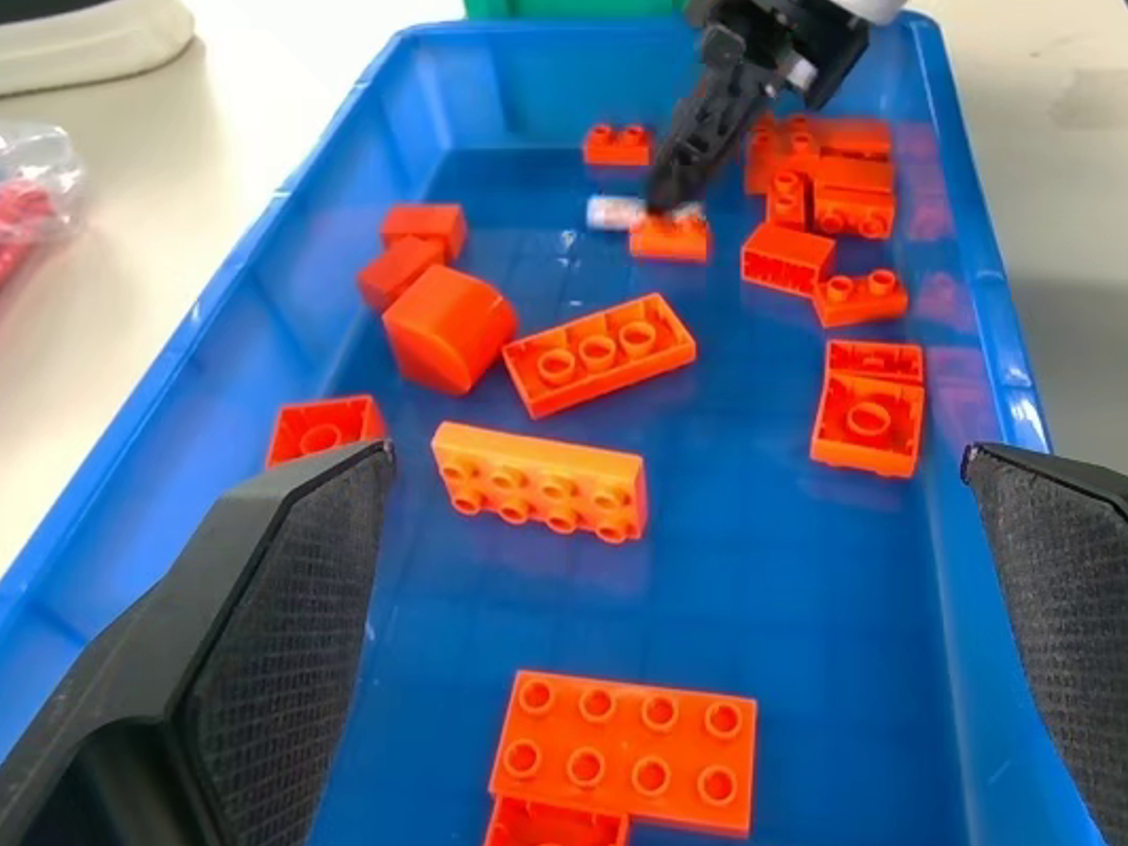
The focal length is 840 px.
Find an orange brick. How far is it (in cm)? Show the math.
Position in the image: (588, 743)
Edges: (502, 727), (751, 769)
Size in the image = √((751 - 502)² + (769 - 727)²) = 253 px
True size ≈ 5.9 cm
Depth = focal length × true size / size in the image = 840 × 5.9 / 253 = 19.6 cm
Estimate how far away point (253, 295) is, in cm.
25.3
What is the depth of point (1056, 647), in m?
0.083
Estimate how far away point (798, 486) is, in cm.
25.0
